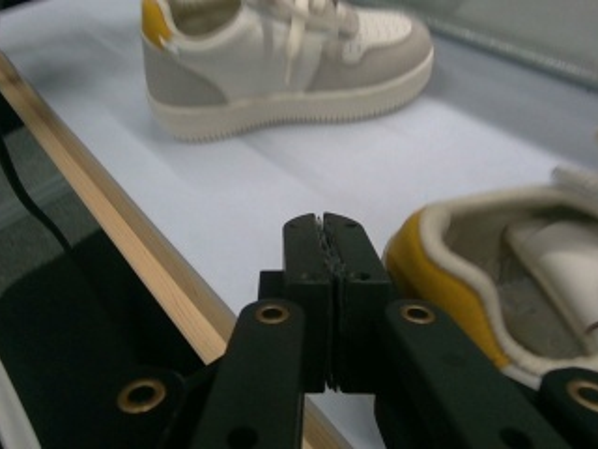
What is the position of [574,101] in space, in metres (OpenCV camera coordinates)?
(0.154, -0.068, 0.230)

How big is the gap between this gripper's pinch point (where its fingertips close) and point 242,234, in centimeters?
8.0

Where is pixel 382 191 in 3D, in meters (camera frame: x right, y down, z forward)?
(0.040, -0.016, 0.197)

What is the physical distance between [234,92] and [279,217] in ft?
0.231

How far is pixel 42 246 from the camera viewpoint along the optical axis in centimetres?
105.6

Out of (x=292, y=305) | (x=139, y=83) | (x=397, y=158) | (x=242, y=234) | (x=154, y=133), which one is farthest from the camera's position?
(x=139, y=83)

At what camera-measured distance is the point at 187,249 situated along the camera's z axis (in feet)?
0.598

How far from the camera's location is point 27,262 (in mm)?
1025

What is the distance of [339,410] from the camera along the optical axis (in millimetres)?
137

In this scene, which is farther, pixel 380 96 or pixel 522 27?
pixel 522 27

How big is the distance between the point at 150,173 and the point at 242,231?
68mm

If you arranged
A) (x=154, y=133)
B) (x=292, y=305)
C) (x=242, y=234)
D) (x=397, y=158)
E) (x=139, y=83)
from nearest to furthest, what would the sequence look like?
1. (x=292, y=305)
2. (x=242, y=234)
3. (x=397, y=158)
4. (x=154, y=133)
5. (x=139, y=83)

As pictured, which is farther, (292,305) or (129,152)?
(129,152)

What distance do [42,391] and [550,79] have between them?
35.1 centimetres

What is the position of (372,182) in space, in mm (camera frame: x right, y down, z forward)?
(36, -21, 201)

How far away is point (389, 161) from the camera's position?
209mm

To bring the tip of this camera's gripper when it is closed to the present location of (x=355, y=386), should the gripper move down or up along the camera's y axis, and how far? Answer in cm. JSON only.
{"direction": "down", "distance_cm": 2.5}

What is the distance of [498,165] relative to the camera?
203mm

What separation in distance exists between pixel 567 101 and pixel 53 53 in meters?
0.360

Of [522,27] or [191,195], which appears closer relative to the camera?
[191,195]

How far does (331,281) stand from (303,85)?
15.6cm

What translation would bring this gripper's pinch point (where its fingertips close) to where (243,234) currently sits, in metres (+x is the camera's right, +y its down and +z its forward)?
(-0.030, -0.002, 0.073)

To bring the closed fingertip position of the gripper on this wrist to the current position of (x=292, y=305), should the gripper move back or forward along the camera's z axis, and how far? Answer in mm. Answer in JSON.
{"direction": "back", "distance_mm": 41}

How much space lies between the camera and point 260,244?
18.2 centimetres

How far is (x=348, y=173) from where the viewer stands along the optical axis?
8.12 inches

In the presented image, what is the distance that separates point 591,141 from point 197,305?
0.211 meters

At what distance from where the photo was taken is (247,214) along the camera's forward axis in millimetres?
193
